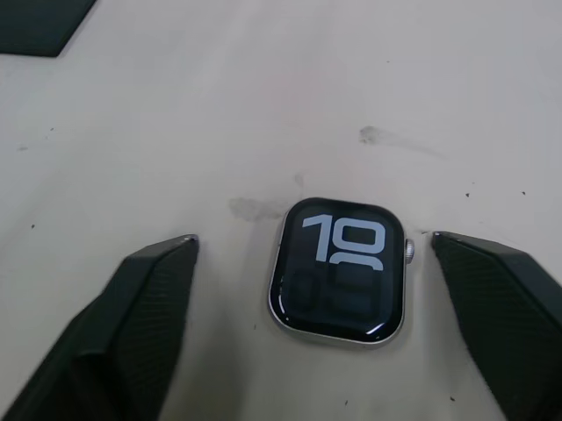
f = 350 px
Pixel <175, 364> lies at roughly 7.6 centimeters from the camera.
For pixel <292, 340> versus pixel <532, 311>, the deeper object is pixel <292, 340>.
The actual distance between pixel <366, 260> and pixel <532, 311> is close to 3.9 centimeters.
